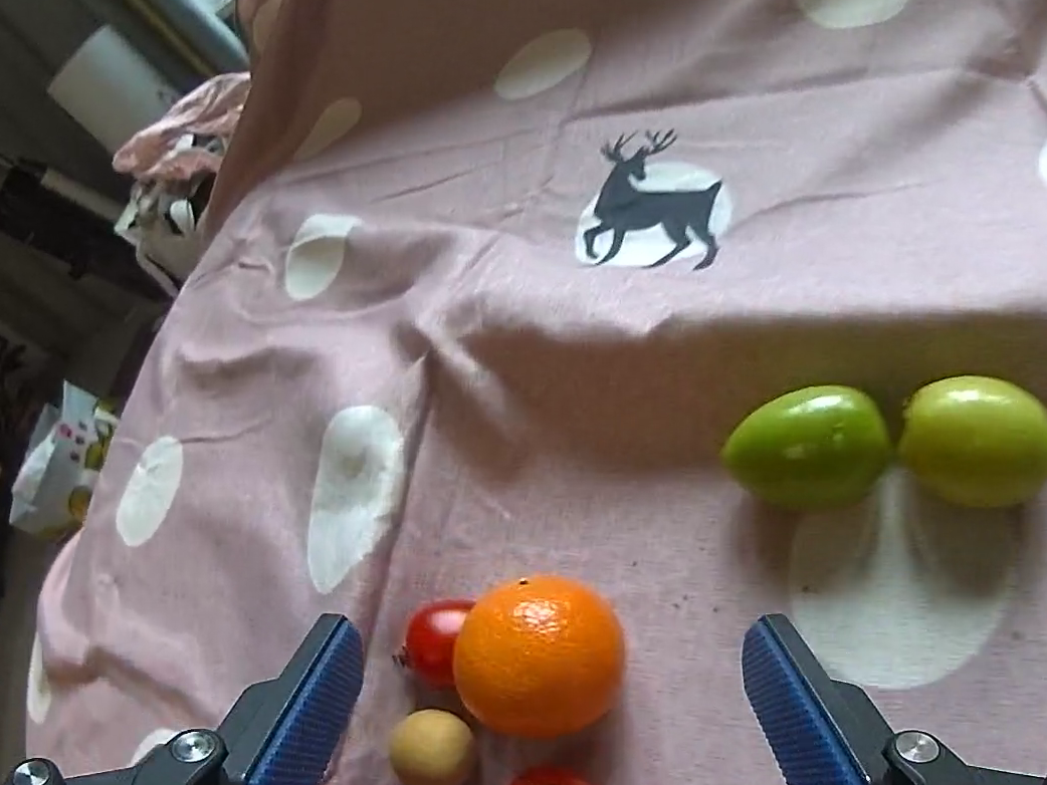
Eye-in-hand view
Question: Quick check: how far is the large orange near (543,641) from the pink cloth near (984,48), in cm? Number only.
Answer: 32.3

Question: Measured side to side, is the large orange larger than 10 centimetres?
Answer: no

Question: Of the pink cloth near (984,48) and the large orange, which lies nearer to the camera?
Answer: large orange

